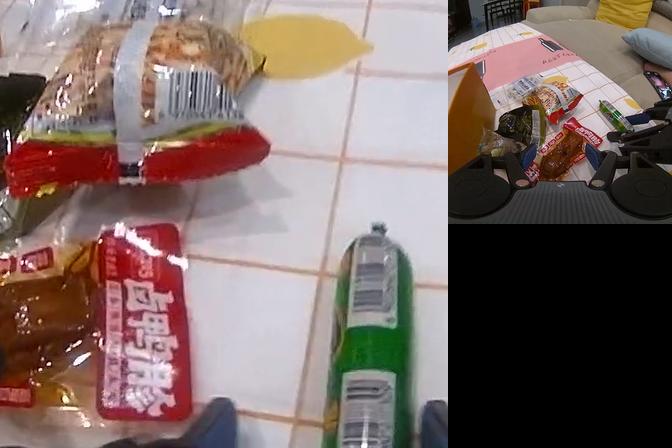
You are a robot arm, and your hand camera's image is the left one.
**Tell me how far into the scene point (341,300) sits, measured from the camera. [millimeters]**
About 167 millimeters from the camera.

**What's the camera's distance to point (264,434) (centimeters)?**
Around 16.4 centimeters.

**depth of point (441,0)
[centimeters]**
26.8 centimeters.

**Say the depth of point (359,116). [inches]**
About 9.0 inches.

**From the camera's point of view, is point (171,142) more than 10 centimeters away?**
yes

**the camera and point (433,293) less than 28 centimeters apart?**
yes

